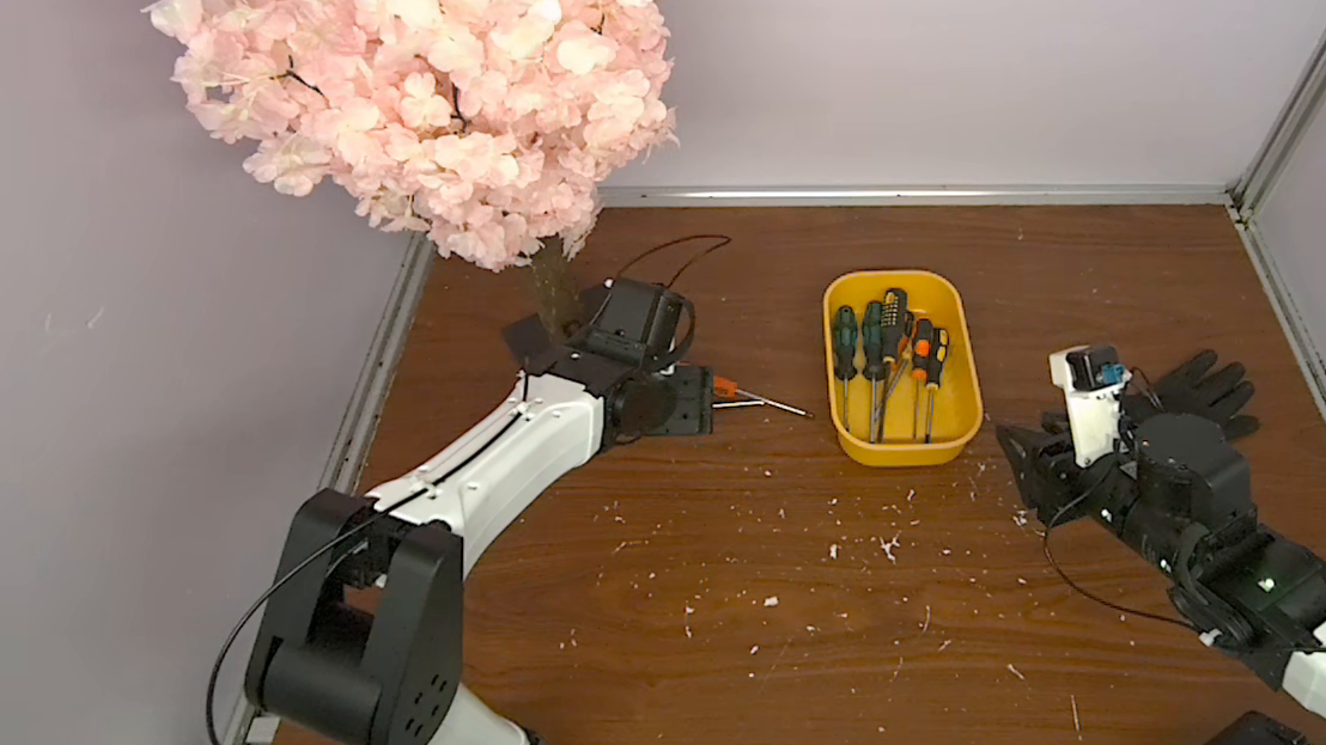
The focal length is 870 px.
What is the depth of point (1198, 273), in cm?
115.9
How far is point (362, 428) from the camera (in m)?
1.041
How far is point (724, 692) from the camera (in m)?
0.827
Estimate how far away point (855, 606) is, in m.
0.870
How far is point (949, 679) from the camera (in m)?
0.823
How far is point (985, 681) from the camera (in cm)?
82.1
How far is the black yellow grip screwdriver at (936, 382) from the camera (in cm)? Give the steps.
Edge pixels: (931, 441), (941, 324)
Physical size ≈ 13.9 cm
Size in the image = sqrt((941 - 931)^2 + (441 - 324)^2) = 117 px
Distance = focal length * physical size / size in the image = 870 * 13.9 / 117 = 103.4 cm
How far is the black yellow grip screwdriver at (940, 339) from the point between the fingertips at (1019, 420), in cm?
26.2
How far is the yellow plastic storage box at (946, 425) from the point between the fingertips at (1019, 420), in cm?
21.5
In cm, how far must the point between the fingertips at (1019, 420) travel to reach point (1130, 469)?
12.9
